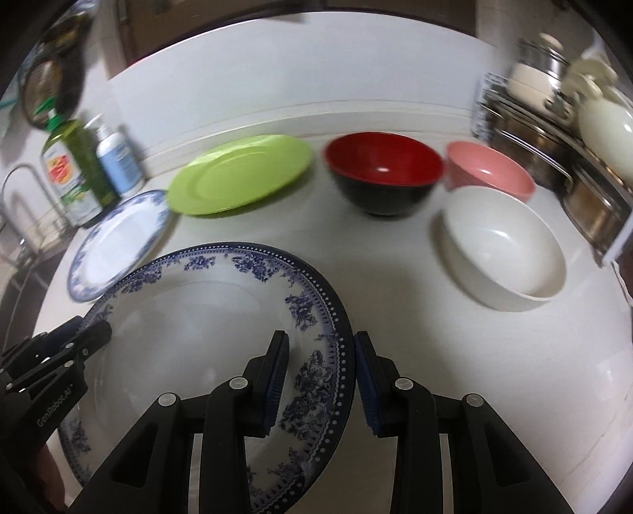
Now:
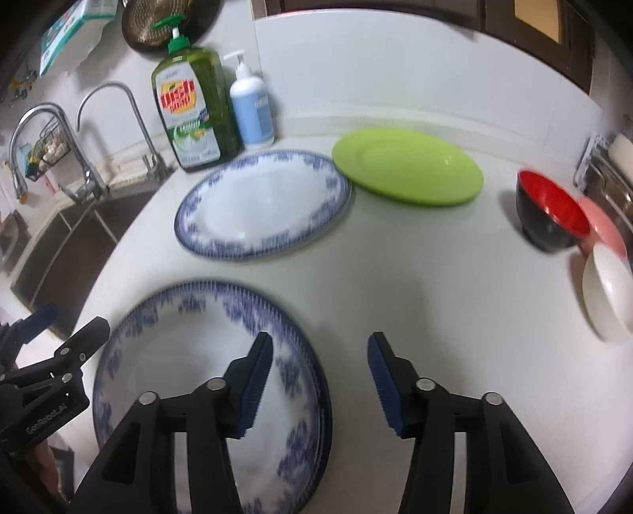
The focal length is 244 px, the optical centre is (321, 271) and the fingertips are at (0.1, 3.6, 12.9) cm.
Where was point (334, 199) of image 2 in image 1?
[157, 231]
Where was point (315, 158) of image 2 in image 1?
[159, 194]
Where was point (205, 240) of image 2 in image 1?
[82, 288]
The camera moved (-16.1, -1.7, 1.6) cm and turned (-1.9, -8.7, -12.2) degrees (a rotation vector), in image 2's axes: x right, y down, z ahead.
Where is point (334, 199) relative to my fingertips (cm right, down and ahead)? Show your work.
In image 1: (157, 231)
Lens distortion: too large to triangulate
Depth by eye ≈ 25.6 cm
Right of the camera ≈ 1.4 cm
Down from the camera ≈ -7.9 cm
From the fingertips = (right, down, depth) - fingertips = (1.4, -7.9, 25.6) - (0.1, 3.6, 12.9) = (1.3, -11.5, 12.7) cm
Would closing now pinch that exact spot? no
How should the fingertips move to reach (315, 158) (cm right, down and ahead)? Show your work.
In image 1: (159, 194)
Lens distortion: too large to triangulate
Depth by eye ≈ 31.4 cm
Right of the camera ≈ -0.7 cm
Down from the camera ≈ -15.8 cm
From the fingertips = (right, down, depth) - fingertips = (-0.7, -15.8, 31.4) - (0.1, 3.6, 12.9) = (-0.8, -19.4, 18.5) cm
Would closing now pinch that exact spot? no
